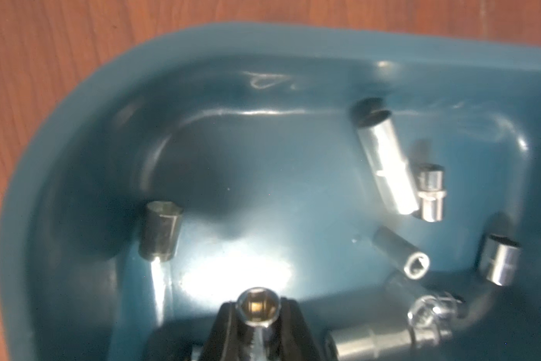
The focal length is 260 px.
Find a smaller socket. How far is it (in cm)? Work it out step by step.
Location: (502, 250)
Endpoints: (491, 282), (506, 237)
Apparent span = sqrt((506 - 491)^2 + (282 - 237)^2) = 47 px
Physical span ≈ 2.8 cm
Depth = focal length * physical span / apparent span = 260 * 2.8 / 47 = 15.5 cm
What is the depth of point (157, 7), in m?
0.104
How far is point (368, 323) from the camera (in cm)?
16.0
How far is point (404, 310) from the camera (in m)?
0.148
